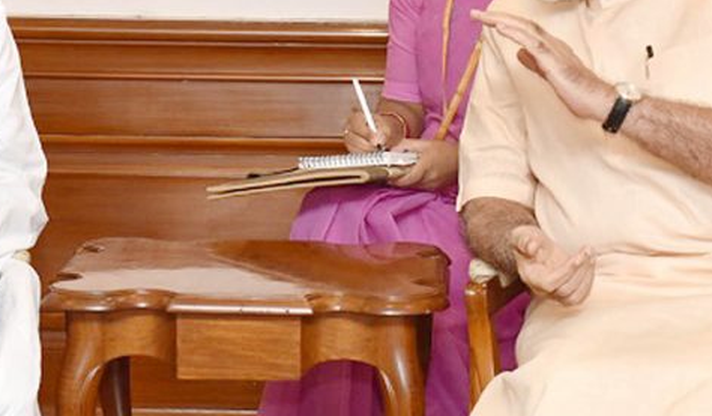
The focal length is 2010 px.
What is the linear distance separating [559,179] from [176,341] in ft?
2.64

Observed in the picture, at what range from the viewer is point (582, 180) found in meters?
3.76

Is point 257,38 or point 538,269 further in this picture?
point 257,38

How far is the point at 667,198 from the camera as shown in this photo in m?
3.67

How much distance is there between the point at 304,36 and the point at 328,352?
1.58 m

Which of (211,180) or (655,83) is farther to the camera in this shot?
(211,180)

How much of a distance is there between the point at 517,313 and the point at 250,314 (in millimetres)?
862

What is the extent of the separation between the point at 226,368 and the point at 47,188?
1.72m

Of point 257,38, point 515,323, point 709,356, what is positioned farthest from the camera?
point 257,38

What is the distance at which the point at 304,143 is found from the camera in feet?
16.6

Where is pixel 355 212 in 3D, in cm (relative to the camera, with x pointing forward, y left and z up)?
(422, 0, -1)

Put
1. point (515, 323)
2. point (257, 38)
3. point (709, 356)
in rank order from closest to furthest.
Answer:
point (709, 356) < point (515, 323) < point (257, 38)

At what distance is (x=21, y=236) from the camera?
12.5 ft

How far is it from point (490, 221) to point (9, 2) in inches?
68.5

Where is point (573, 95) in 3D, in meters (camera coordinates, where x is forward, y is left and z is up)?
(3.51, -0.38, 0.20)

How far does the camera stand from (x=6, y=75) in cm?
387

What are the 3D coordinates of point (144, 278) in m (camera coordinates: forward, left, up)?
(3.61, 0.38, -0.13)

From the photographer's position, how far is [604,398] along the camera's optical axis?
3326 millimetres

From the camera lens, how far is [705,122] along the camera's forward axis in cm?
355

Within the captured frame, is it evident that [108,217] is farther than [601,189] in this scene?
Yes

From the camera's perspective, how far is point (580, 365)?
3.37m

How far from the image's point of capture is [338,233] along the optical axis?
422cm

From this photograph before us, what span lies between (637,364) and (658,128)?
0.44 metres
